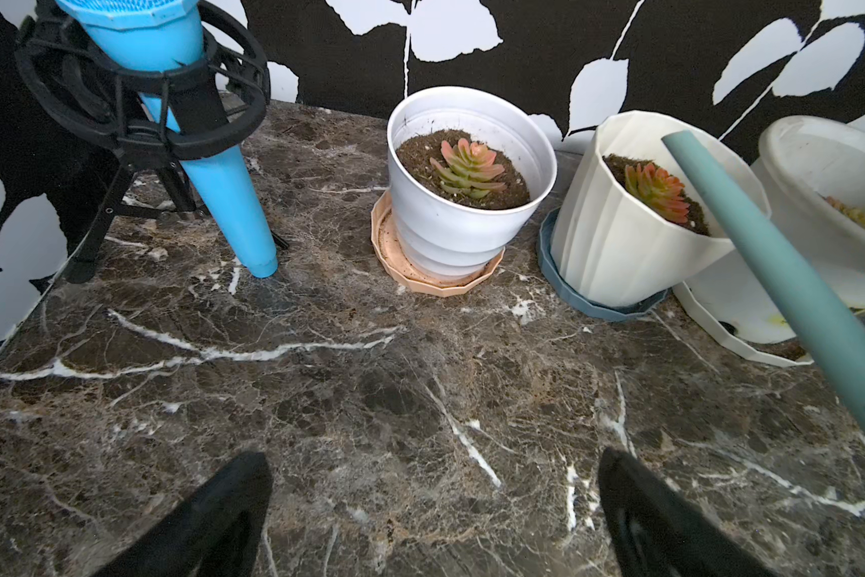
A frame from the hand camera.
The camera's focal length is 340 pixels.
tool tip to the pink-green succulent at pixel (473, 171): 21.6 cm
